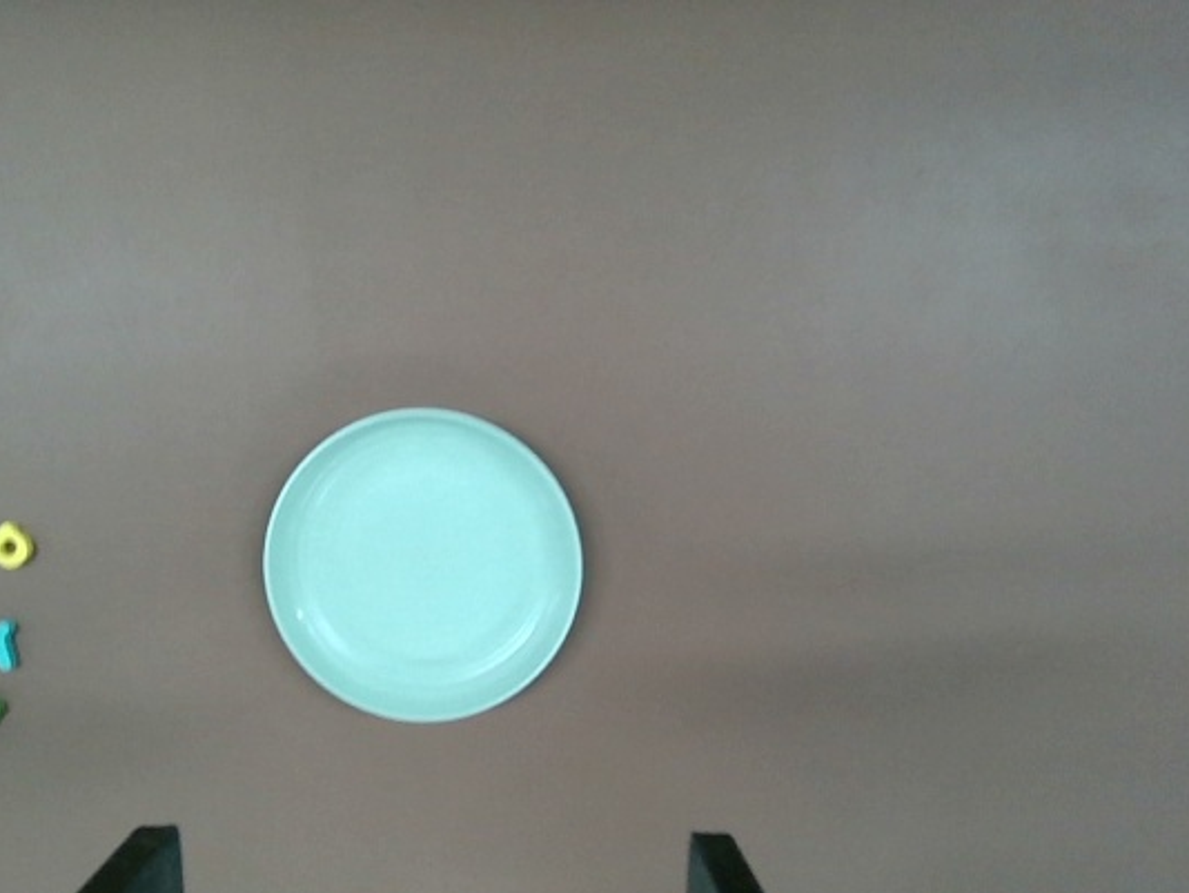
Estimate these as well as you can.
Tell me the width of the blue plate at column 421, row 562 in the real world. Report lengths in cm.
19.7 centimeters wide.

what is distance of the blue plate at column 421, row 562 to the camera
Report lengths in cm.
55.9 centimeters.

